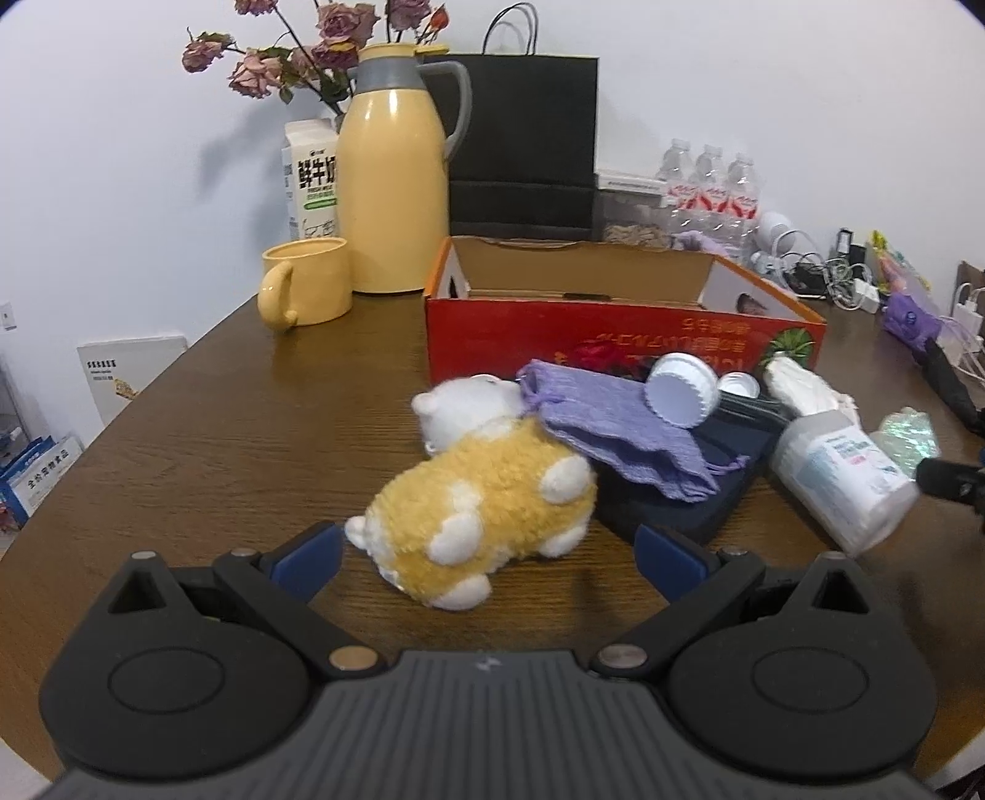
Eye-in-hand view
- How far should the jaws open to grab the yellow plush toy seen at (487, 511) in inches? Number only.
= 2.1
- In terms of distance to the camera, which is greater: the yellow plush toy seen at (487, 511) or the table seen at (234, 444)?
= table
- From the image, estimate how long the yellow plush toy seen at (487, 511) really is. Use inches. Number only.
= 3.6
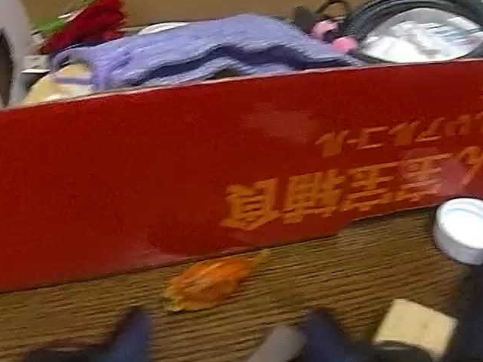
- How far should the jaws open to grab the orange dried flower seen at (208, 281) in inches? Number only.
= 0.6
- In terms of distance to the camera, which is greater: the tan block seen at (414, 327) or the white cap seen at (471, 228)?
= white cap
